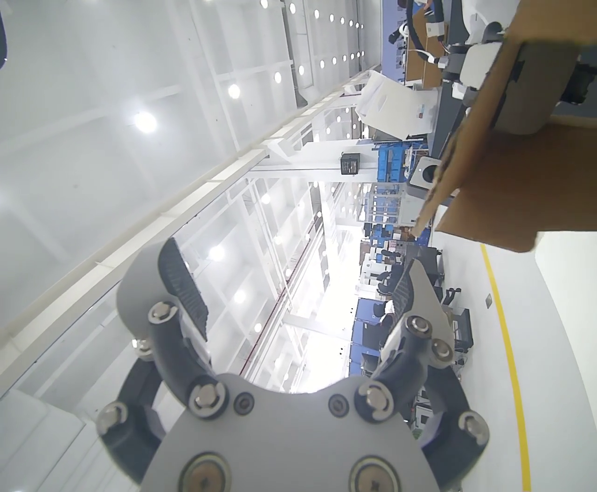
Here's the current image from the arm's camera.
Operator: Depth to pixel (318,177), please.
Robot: 876.6 cm
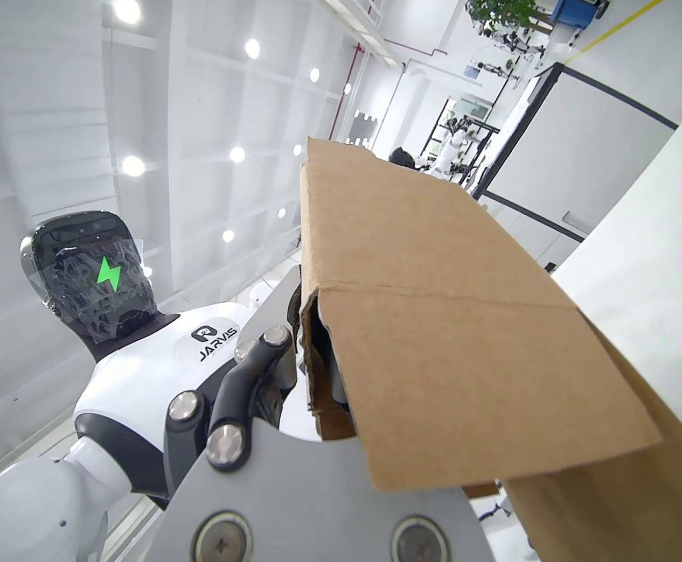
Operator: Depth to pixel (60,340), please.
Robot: 317.4 cm
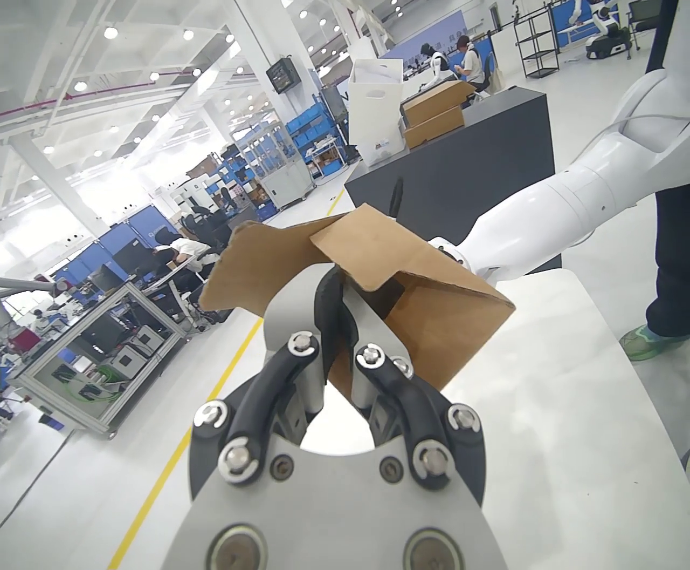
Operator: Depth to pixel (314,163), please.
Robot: 678.8 cm
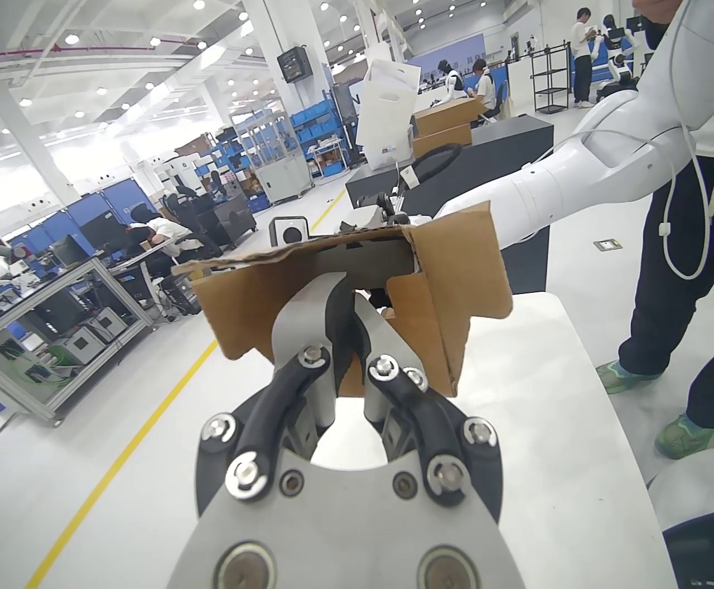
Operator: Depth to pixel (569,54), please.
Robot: 447.9 cm
